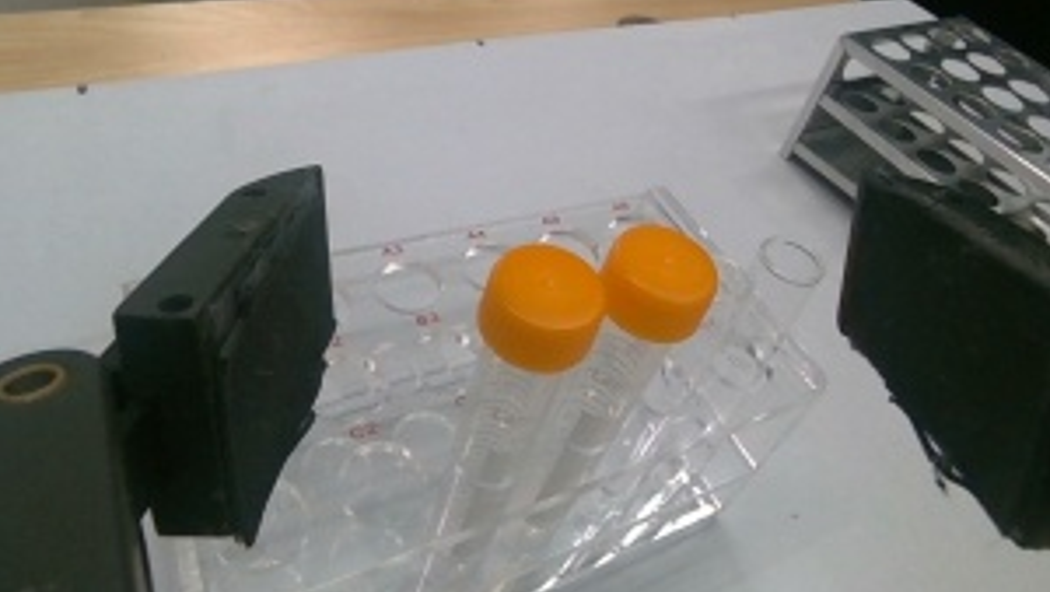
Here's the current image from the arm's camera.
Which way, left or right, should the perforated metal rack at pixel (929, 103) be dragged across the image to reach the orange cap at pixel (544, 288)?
left
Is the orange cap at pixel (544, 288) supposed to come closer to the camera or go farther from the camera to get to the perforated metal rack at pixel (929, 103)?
farther
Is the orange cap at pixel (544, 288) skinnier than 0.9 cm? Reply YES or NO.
NO
